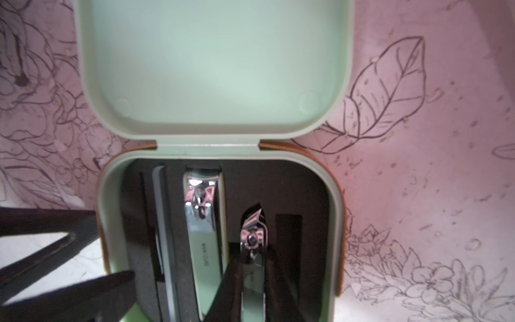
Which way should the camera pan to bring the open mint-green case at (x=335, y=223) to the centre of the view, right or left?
Right
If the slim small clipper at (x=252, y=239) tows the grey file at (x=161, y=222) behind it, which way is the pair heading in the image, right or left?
Right
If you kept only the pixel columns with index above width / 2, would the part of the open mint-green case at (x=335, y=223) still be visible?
Yes
